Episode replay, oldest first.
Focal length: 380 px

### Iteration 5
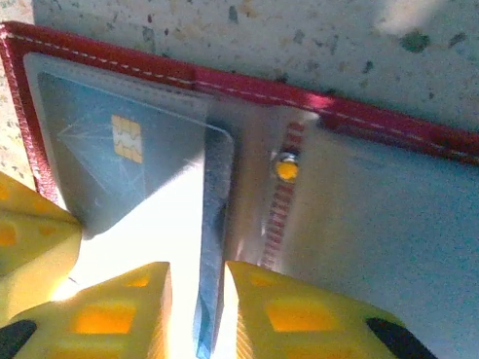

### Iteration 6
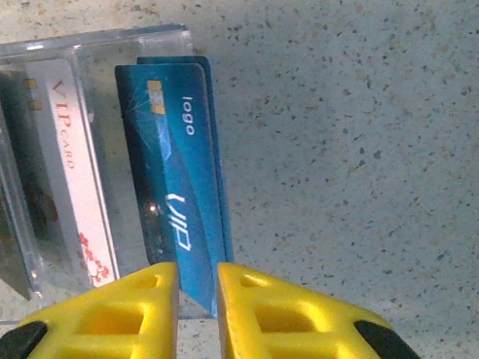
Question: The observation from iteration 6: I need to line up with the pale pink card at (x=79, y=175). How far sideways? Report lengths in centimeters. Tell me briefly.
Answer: Best guess: 4.0 cm to the left.

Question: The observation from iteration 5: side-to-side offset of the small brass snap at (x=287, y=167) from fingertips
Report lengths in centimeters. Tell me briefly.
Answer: For the small brass snap at (x=287, y=167): 1.7 cm to the right.

